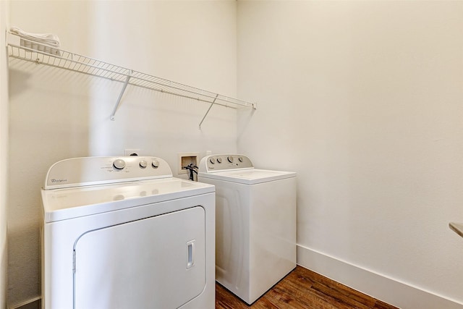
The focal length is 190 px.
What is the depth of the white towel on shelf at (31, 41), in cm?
92.1
